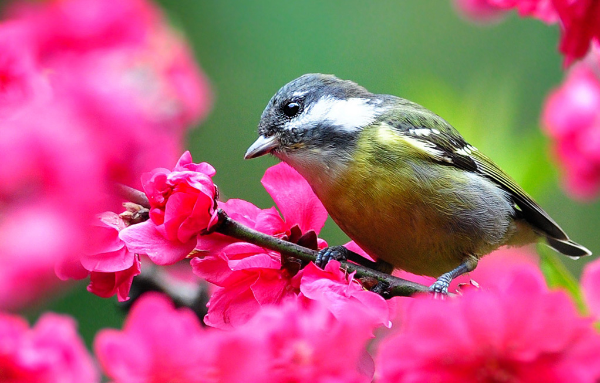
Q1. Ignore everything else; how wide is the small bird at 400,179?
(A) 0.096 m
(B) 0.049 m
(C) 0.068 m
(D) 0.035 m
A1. (B)

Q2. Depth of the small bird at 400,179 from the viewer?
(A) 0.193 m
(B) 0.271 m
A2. (B)

